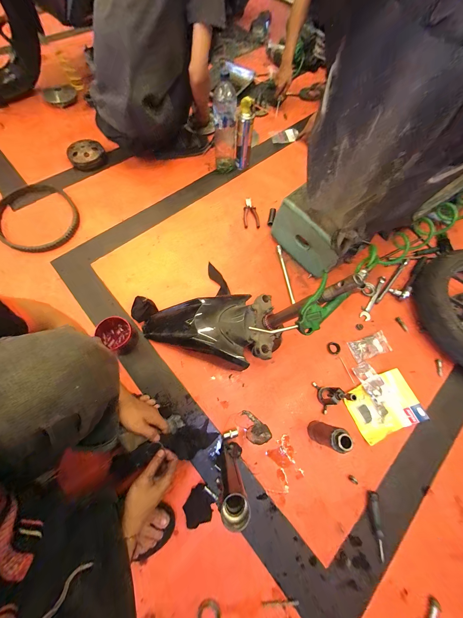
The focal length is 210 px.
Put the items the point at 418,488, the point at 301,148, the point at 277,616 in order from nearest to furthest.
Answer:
the point at 277,616
the point at 418,488
the point at 301,148

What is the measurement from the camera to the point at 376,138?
0.474m

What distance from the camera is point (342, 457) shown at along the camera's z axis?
584mm

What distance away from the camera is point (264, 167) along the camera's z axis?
1004 millimetres

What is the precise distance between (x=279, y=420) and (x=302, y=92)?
179.5 centimetres

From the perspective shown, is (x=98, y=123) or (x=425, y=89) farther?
(x=98, y=123)

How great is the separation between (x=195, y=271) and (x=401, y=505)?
36.94 inches

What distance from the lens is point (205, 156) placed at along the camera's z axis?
40.14 inches

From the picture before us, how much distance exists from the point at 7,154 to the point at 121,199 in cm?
85.1

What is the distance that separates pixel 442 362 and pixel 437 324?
0.417 feet

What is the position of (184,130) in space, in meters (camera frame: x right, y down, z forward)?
(-0.228, -0.853, 1.002)

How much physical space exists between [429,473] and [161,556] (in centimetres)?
74.6

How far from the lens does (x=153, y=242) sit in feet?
2.698

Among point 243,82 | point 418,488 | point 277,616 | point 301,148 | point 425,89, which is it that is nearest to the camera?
point 425,89

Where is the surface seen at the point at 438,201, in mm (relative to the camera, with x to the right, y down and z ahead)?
(539, -279, 543)

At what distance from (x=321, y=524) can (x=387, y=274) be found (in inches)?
33.21

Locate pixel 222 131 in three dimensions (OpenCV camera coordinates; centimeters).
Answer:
(-4.6, -89.1, 104.9)

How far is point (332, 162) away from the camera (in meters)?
0.560

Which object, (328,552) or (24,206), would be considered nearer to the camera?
(328,552)

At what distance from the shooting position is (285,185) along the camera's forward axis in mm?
972

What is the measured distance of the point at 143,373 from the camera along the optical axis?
644mm

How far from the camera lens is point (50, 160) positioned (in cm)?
115.1

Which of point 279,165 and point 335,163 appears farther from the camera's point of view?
point 279,165
